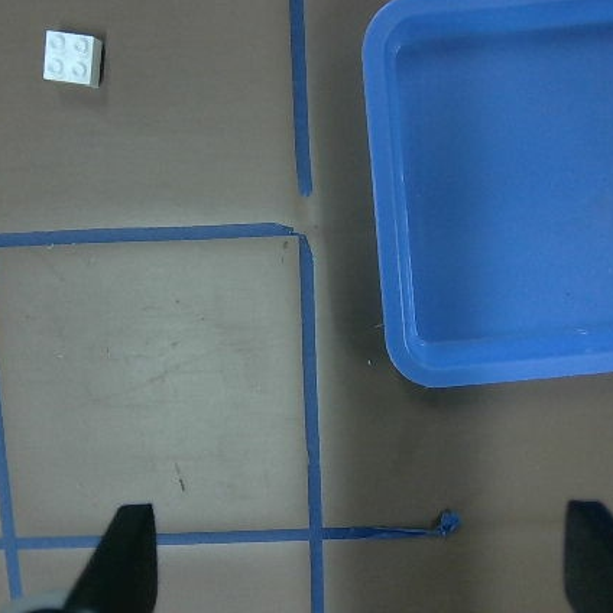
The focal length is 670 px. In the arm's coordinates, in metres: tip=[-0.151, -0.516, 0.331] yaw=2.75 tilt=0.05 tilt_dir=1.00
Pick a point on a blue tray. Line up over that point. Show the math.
Blue tray: at (570, 129)
Where the gripper would land: (332, 277)
Error right in the image ≈ 0.169 m
Error up in the image ≈ 0.106 m
Image right, in the arm's axes = (cos(yaw), sin(yaw)) = (cos(2.75), sin(2.75)) = (-0.924, 0.382)
Image up, in the arm's axes = (-sin(yaw), cos(yaw)) = (-0.382, -0.924)
Move = error right × image right + error up × image up = 0.169 × (-0.924, 0.382) + 0.106 × (-0.382, -0.924) = (-0.197, -0.033) m
Goal = tip + move = (-0.151, -0.516) + (-0.197, -0.033) = (-0.348, -0.549) m
Length of the move = √((-0.197)² + (-0.033)²) = 0.200 m
Lined up already (within 0.02 m)? 0.200 ≥ 0.02, so no
